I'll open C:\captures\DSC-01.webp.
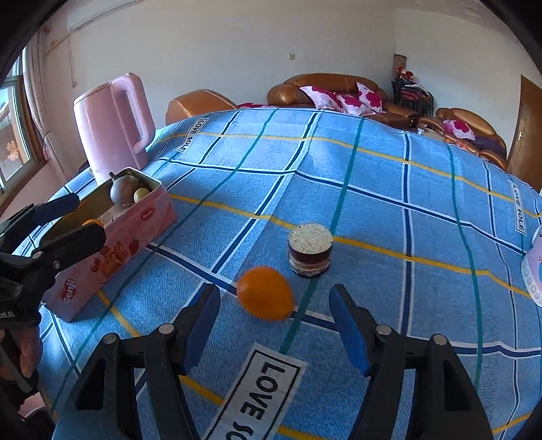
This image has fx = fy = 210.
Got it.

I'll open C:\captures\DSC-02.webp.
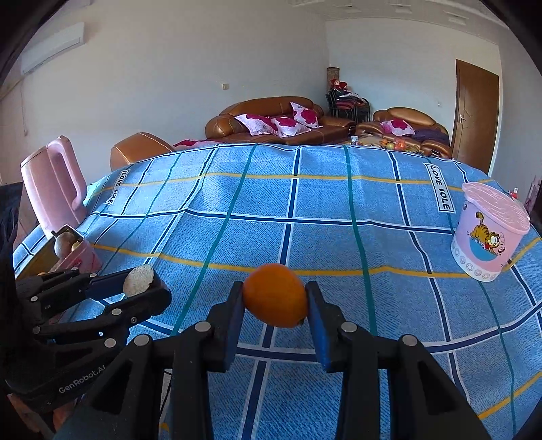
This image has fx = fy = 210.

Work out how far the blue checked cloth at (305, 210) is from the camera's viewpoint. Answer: 258 mm
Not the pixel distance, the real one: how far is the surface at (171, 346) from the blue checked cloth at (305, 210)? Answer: 220 mm
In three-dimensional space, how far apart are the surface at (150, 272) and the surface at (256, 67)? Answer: 3239 mm
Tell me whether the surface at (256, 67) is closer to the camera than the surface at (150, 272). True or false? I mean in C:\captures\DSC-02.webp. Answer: False
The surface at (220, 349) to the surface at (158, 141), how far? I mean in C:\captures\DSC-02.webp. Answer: 1301 mm
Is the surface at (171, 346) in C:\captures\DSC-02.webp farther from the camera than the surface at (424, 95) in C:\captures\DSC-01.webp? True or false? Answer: False
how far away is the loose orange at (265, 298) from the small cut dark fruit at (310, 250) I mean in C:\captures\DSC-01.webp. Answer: 46 mm
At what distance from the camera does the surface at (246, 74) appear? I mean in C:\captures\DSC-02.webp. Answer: 2254 mm
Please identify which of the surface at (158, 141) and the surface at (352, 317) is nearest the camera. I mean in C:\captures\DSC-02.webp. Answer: The surface at (352, 317)
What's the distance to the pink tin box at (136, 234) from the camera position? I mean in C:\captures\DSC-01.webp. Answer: 181 mm
